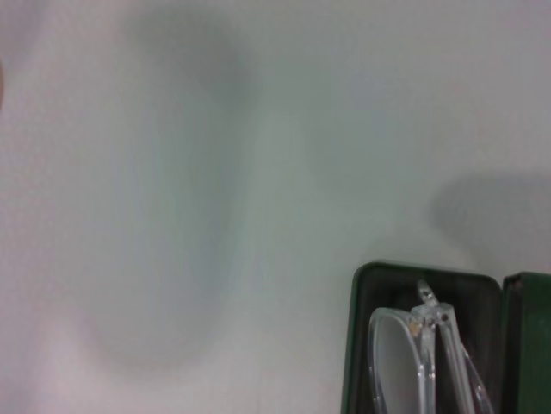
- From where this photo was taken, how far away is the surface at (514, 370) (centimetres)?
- Somewhere near 17.7 cm.
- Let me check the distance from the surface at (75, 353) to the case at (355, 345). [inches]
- I'd say 5.1 in.
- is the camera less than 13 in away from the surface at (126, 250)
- Yes
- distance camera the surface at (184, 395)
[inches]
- Around 9.6 in.
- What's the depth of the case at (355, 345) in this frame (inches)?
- Roughly 9.3 in from the viewpoint.
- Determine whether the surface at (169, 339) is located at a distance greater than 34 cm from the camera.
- No
